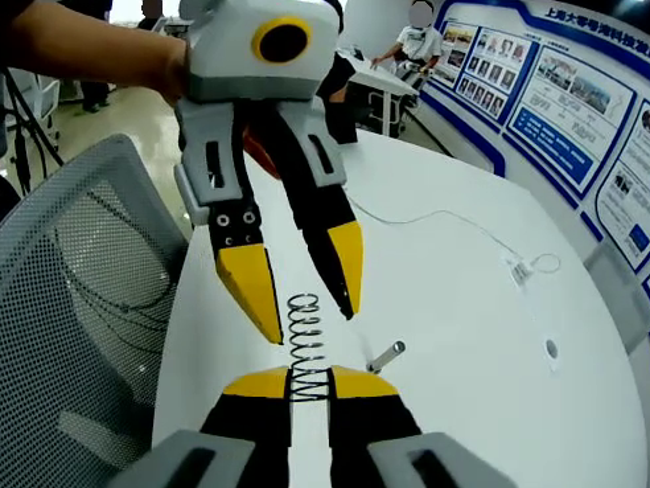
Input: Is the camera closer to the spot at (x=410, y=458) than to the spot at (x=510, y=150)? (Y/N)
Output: Y.
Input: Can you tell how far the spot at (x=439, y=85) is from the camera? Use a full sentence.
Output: The image puts the spot at (x=439, y=85) at a depth of 337.8 centimetres.
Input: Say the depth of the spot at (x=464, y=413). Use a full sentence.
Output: In camera coordinates, the spot at (x=464, y=413) has a depth of 25.4 centimetres.
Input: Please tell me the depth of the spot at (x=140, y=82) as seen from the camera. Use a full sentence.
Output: Relative to the camera, the spot at (x=140, y=82) sits at a depth of 17.0 centimetres.
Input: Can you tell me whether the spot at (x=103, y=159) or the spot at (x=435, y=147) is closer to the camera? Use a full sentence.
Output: Checking the spot at (x=103, y=159) against the spot at (x=435, y=147), the one with less depth is the spot at (x=103, y=159).
